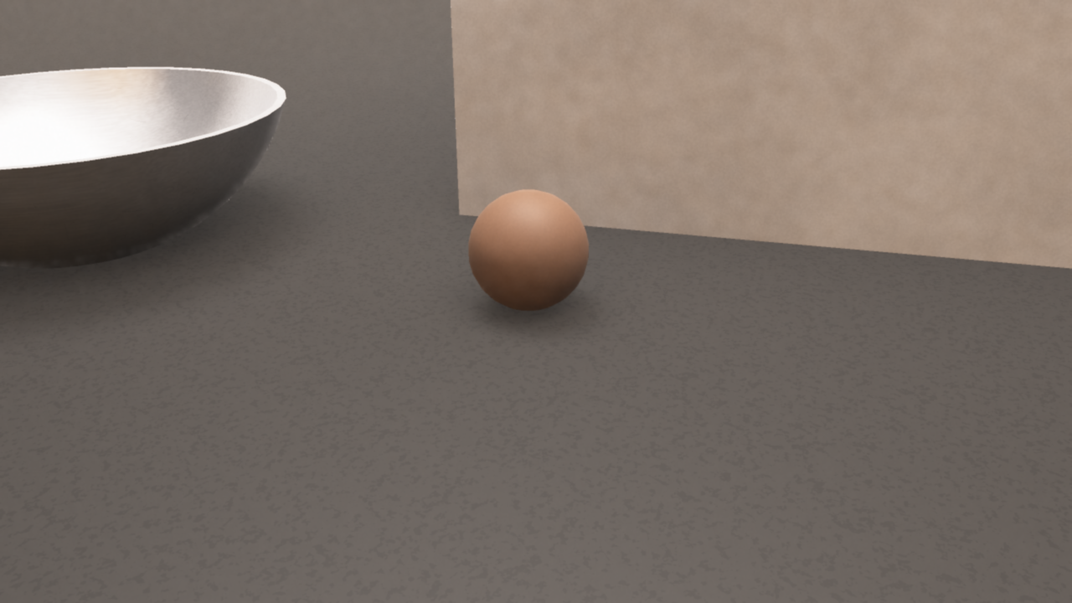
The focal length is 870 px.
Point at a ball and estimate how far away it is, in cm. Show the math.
Location: (528, 249)
Endpoints: (528, 189), (528, 310)
Size in pixels = 310 − 189 = 121 px
Actual size ≈ 3.5 cm
Depth = focal length × actual size / size in pixels = 870 × 3.5 / 121 = 25.2 cm
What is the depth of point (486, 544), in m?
0.174
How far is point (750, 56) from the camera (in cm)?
29.7
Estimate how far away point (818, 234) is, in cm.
31.6
